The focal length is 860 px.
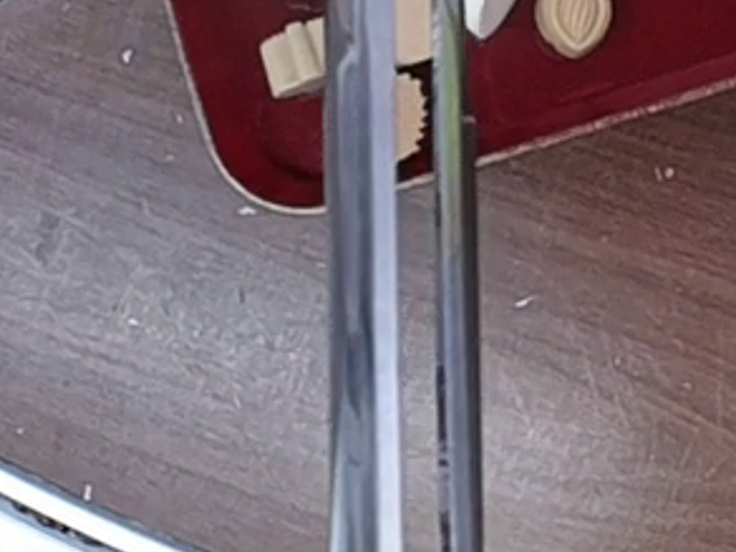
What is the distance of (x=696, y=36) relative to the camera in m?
0.23

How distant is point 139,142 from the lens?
266 mm

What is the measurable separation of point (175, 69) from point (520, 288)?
127 mm

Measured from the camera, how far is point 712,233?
24.0cm

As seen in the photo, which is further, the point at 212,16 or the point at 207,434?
the point at 207,434

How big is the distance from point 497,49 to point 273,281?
98 millimetres

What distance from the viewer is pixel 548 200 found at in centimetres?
24.7

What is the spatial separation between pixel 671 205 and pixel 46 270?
0.20 metres

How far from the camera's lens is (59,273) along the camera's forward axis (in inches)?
10.96

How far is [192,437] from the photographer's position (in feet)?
0.92

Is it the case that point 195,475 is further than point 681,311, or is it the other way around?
point 195,475

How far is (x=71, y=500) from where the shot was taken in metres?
0.29

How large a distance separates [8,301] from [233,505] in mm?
105

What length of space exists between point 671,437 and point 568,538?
46mm

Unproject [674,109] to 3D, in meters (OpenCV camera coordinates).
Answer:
(0.090, -0.047, 0.236)

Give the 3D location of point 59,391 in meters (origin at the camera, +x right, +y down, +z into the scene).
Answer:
(-0.108, 0.042, 0.286)

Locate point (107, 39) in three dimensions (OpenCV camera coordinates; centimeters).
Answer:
(-8.6, -7.5, 26.2)

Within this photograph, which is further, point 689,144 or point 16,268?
point 16,268

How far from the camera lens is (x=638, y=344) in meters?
0.25

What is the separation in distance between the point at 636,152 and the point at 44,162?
0.626ft

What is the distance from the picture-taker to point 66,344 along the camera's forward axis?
282 mm
